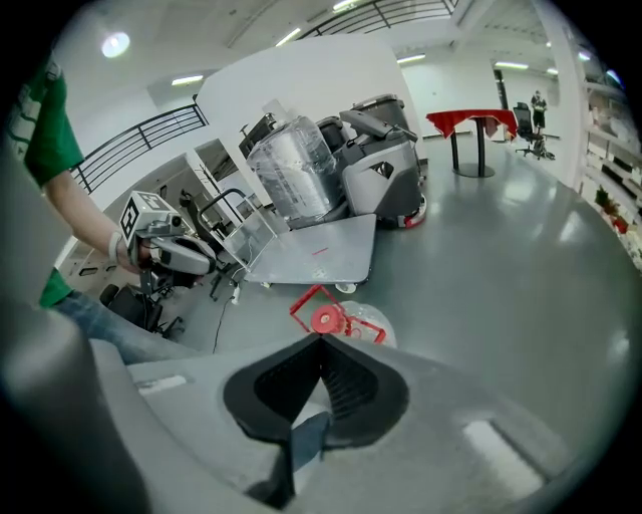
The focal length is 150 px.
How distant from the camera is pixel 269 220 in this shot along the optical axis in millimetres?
3158

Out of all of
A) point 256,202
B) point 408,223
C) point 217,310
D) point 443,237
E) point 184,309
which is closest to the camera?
point 443,237

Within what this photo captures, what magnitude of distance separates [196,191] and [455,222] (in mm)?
9064

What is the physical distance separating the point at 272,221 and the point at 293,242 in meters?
1.967

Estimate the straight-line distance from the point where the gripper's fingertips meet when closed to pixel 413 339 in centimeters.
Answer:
71.0

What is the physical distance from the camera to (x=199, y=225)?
1.401 metres

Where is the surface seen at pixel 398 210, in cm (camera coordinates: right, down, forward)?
(55.7, -38.5, 100.4)

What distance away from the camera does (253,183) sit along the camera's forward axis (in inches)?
138.91

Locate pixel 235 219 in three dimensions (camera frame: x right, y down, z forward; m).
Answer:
(-2.027, -1.030, 3.212)

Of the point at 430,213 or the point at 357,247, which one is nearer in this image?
the point at 357,247

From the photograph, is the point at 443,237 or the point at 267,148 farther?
the point at 267,148

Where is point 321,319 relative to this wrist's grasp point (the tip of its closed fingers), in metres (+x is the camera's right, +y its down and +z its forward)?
(0.006, 0.057, 0.180)

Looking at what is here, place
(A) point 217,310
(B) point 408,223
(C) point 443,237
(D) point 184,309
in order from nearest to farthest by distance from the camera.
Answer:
(C) point 443,237
(B) point 408,223
(A) point 217,310
(D) point 184,309

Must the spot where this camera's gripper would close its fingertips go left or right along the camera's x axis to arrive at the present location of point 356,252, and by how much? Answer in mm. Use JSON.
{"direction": "right", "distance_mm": 210}

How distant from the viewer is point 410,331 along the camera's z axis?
622 mm

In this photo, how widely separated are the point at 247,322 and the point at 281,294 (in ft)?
1.228

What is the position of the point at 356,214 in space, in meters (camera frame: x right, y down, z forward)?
(0.291, -0.412, 1.227)

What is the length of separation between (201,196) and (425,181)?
9.424 metres

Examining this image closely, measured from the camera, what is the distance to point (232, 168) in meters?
5.362

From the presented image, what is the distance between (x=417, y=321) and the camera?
638 millimetres

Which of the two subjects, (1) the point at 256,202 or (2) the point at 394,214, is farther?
(1) the point at 256,202

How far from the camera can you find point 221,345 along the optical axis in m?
1.071

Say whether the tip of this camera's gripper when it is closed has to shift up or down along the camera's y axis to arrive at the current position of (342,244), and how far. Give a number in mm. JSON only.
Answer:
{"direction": "up", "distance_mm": 177}

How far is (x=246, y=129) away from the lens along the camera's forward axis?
7.221ft

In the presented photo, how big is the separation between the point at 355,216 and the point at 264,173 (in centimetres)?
94.0

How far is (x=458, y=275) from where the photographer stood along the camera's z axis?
2.206ft

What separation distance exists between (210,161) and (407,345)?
7313mm
